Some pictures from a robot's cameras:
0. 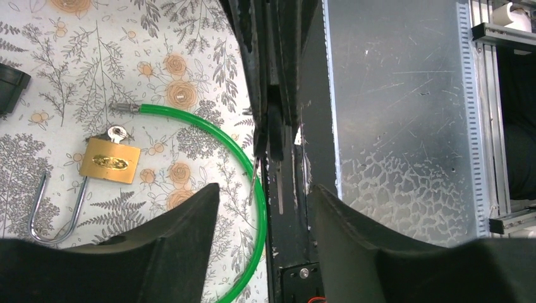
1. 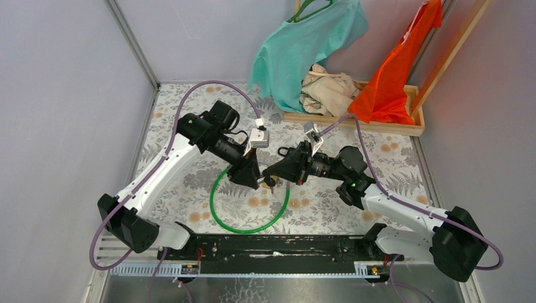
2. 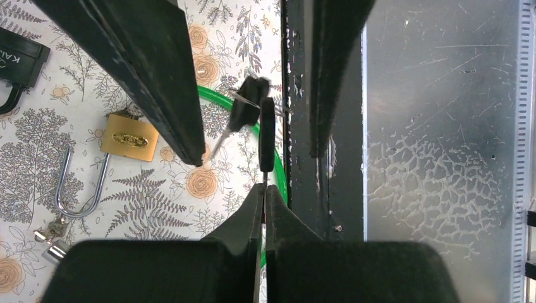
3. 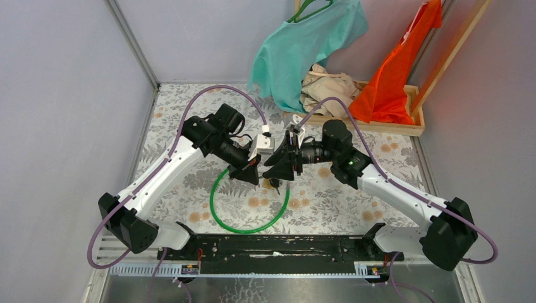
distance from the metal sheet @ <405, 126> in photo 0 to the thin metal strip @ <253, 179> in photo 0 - 31.7 centimetres
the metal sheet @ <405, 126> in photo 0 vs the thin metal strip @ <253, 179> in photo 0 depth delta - 11.9 centimetres
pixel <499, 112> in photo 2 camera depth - 50.4 centimetres
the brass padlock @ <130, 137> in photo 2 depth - 31.4 centimetres
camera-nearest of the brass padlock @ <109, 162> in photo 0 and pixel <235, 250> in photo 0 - the brass padlock @ <109, 162> in photo 0
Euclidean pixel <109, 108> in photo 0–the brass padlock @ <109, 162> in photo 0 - 7.0 centimetres
